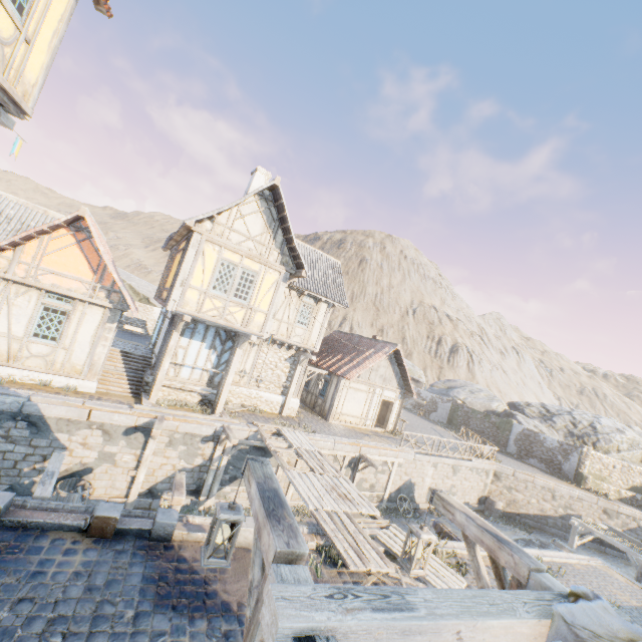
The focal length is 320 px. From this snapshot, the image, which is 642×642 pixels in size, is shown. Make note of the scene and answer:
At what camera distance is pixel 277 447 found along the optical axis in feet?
40.1

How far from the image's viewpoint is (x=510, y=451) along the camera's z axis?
30.8m

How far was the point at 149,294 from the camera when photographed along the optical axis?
1404 inches

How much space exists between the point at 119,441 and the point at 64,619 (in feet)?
26.5

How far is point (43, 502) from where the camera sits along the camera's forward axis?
5.98m

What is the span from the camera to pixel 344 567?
700 cm

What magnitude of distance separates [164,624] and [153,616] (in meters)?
0.20

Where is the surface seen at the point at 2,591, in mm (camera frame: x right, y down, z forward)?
(-4267, 3622, 4301)

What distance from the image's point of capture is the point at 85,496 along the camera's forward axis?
10.2 metres

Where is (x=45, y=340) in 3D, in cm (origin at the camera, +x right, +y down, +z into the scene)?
(-992, 70, 1156)

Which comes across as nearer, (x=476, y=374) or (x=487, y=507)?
(x=487, y=507)

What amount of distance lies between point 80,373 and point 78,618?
396 inches

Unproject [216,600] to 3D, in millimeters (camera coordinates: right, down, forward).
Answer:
(-1697, 4522, 5195)

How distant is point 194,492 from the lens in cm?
1282

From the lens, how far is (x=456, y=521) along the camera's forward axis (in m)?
4.04

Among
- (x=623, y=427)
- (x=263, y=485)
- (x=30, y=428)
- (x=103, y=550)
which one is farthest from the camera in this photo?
(x=623, y=427)

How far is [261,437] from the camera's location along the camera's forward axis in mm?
13938

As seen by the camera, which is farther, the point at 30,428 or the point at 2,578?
the point at 30,428

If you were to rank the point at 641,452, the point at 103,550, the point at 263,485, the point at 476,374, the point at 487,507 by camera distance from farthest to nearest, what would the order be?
1. the point at 476,374
2. the point at 641,452
3. the point at 487,507
4. the point at 103,550
5. the point at 263,485

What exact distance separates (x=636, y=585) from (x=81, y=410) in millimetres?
19617

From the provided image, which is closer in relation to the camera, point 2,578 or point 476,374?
point 2,578

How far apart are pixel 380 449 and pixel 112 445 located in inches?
496

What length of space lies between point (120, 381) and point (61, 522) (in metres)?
8.93
